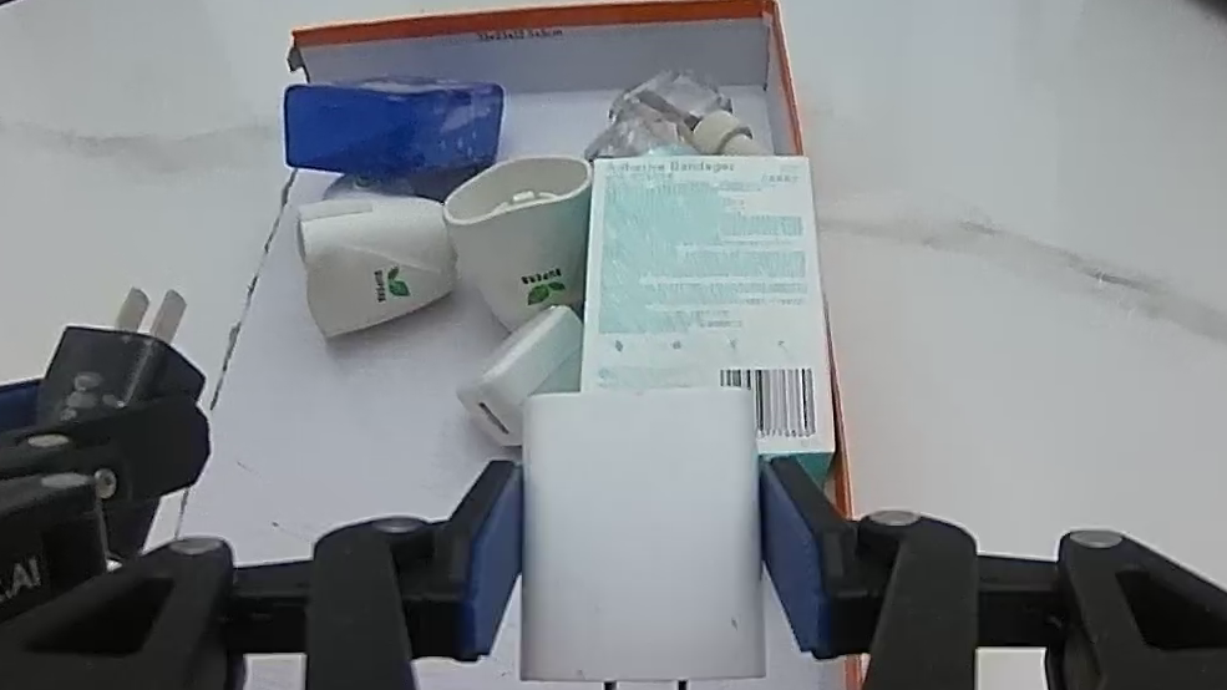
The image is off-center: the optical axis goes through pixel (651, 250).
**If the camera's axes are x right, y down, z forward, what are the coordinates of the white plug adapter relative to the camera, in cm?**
[0.0, 3.8, 12.4]

